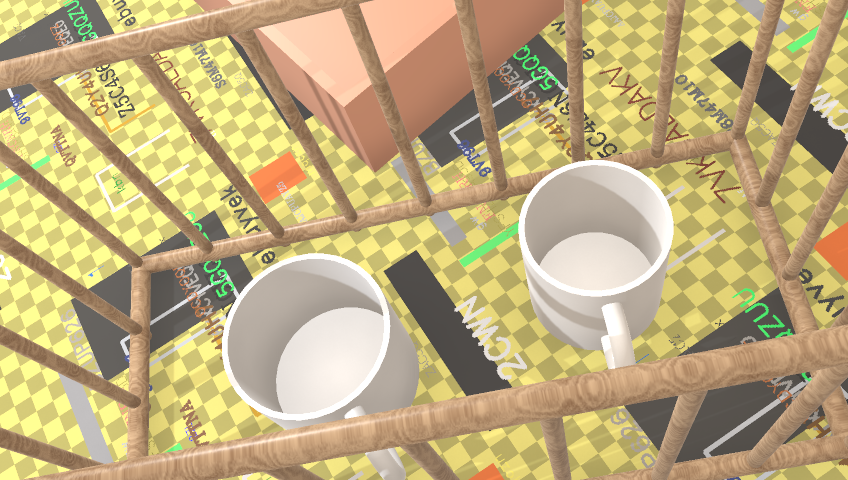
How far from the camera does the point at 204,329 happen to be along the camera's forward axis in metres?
0.508

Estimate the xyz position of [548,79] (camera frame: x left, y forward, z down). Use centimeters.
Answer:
(-8.1, 54.0, -10.5)

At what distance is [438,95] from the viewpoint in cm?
52.5

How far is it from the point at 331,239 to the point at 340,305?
5.0 cm

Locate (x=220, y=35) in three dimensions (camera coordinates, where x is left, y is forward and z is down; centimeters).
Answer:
(8.5, 34.4, -8.5)

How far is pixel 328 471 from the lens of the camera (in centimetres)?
45.6

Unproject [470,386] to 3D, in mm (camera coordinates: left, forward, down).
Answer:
(-26, 462, 82)

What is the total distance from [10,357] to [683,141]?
1.441 feet

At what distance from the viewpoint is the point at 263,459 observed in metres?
0.257

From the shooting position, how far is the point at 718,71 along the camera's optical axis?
1.703 feet

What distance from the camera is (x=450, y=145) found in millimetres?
532

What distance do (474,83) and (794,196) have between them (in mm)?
208

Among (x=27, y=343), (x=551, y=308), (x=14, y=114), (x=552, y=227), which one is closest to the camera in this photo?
(x=27, y=343)

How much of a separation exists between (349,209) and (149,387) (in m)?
0.162

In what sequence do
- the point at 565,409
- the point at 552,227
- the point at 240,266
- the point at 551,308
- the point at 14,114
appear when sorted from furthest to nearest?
the point at 14,114, the point at 240,266, the point at 552,227, the point at 551,308, the point at 565,409

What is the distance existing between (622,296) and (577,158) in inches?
4.50

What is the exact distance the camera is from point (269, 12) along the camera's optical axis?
338 mm

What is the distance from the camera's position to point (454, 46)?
1.646 feet

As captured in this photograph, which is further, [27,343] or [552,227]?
[552,227]

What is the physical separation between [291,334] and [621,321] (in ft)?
0.654

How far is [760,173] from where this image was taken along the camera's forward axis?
0.485 meters

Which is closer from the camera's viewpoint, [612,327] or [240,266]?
[612,327]

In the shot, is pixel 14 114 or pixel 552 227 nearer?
pixel 552 227
